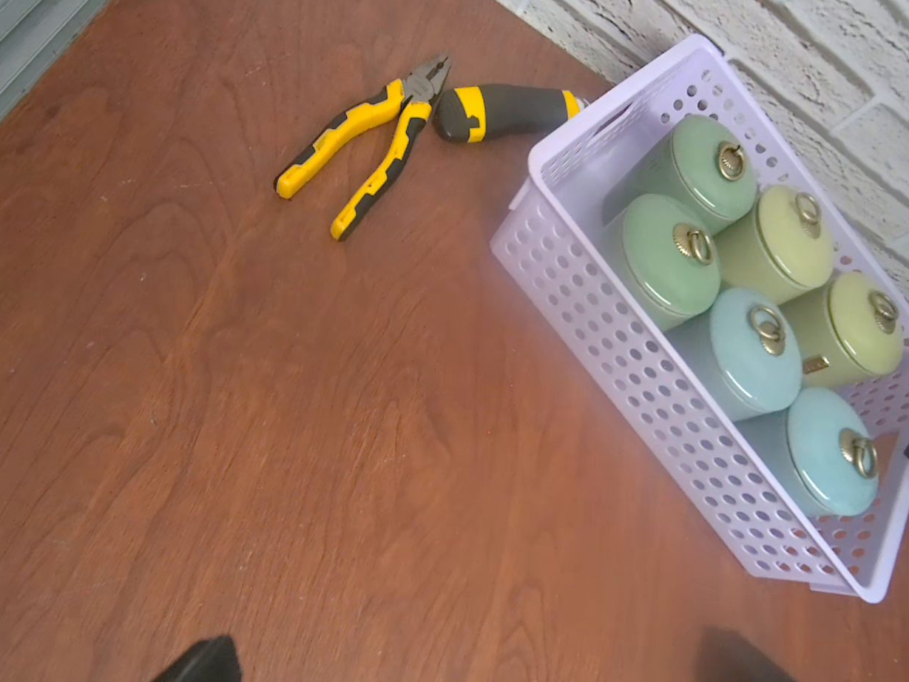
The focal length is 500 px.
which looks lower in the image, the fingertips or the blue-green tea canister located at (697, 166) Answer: In the image, the fingertips appear lower than the blue-green tea canister located at (697, 166).
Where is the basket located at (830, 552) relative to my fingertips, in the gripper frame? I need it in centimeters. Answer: Move the gripper 22.9 centimeters to the right, 15.5 centimeters down and 17.0 centimeters forward.
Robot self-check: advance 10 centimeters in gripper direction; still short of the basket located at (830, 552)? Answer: yep
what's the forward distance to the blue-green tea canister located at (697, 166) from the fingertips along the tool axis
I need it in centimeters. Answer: 31.2 centimeters in the pointing direction.
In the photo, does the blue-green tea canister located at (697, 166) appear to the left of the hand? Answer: nope
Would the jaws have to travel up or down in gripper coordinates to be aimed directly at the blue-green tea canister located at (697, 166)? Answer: It's up.
